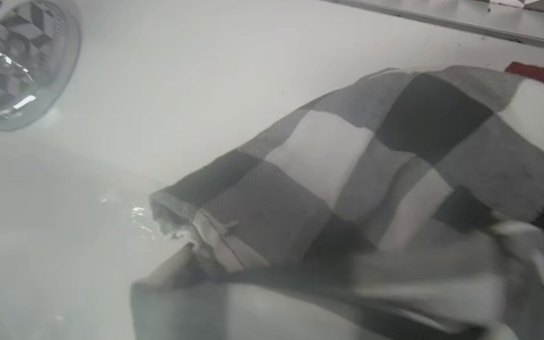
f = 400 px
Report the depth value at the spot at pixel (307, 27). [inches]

15 in.

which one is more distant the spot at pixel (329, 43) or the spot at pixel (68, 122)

The spot at pixel (68, 122).

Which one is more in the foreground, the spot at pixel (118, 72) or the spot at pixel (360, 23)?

The spot at pixel (360, 23).

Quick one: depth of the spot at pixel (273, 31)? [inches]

15 in.

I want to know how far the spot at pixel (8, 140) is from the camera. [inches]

18 in.

